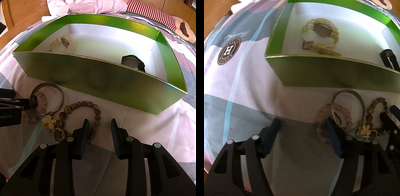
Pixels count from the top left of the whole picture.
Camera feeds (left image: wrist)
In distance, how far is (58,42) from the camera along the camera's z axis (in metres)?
0.184

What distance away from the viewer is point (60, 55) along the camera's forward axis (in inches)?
3.31

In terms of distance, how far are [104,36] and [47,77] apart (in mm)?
200

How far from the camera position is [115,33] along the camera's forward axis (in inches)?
8.36

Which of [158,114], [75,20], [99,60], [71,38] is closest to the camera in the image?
[99,60]

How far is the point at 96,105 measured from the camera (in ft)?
0.435

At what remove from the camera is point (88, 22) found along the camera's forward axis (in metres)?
0.200

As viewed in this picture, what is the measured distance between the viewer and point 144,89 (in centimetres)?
9.1

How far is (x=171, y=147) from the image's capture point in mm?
101

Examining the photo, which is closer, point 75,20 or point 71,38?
point 71,38

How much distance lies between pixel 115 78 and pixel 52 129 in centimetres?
10.3

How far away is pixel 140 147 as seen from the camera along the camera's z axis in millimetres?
62

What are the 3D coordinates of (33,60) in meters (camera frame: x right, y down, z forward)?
(-0.094, -0.054, 0.104)

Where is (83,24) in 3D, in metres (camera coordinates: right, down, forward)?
(-0.045, -0.216, 0.209)

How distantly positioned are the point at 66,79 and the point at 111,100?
2.83 inches

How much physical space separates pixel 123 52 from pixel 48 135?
0.734 feet

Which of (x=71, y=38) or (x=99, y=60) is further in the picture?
(x=71, y=38)

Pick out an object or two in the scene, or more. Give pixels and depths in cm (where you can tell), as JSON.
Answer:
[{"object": "red-striped plush toy", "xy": [151, 13]}, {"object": "brown bead bracelet", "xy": [83, 104]}, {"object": "small dark ring", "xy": [33, 100]}, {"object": "green box", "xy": [102, 78], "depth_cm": 9.8}, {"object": "gold flower brooch", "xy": [49, 121], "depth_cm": 11.3}, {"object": "pink duvet", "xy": [87, 6]}]
